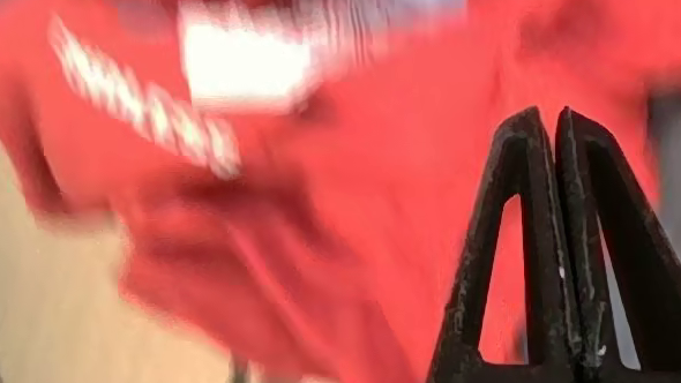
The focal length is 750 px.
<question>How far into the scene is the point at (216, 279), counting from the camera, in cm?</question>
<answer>30.3 centimetres</answer>
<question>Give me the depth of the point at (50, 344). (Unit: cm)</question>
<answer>148.4 centimetres</answer>
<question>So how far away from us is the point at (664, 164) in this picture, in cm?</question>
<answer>20.7 centimetres</answer>
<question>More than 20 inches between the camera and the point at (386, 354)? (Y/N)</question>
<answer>N</answer>
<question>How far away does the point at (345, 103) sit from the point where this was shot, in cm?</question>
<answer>22.6 centimetres</answer>
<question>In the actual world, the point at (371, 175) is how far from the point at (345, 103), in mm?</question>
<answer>25 millimetres</answer>
